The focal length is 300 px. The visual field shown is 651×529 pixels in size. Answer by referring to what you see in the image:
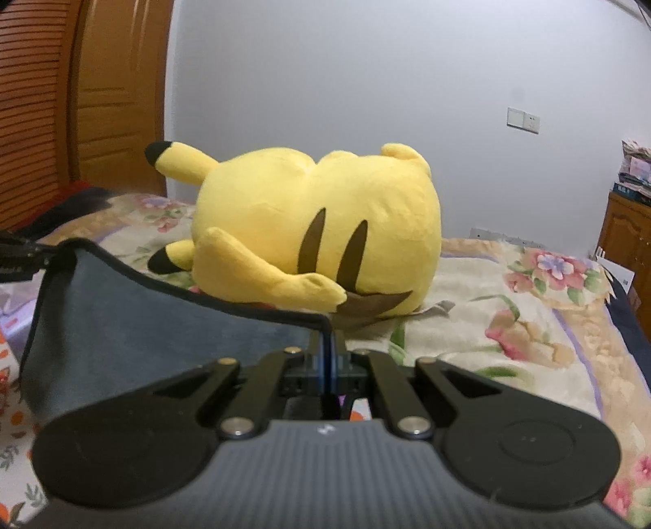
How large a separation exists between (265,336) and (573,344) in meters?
0.493

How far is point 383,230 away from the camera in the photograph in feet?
1.149

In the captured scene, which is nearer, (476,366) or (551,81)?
(476,366)

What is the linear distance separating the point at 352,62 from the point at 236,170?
115.4 centimetres

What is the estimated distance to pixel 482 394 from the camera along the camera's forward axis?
2.64 inches

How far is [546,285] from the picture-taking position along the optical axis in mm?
526

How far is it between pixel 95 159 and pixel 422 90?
1.638 m

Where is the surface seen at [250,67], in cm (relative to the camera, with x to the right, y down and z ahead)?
(-40.4, -105.4, 130.7)

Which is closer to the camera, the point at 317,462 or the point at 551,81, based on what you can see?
the point at 317,462

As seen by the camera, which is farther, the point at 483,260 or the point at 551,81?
the point at 551,81

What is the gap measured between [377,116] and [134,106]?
1.339 metres

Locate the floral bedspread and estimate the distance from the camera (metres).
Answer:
(508, 325), 0.414 metres

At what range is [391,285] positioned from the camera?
1.210ft

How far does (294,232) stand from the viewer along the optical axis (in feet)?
1.287

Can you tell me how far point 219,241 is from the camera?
32.3cm

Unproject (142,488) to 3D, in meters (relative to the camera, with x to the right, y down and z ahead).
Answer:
(-0.030, 0.036, 0.032)

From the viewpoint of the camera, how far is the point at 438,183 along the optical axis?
1.320 metres

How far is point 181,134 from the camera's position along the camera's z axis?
157.8cm
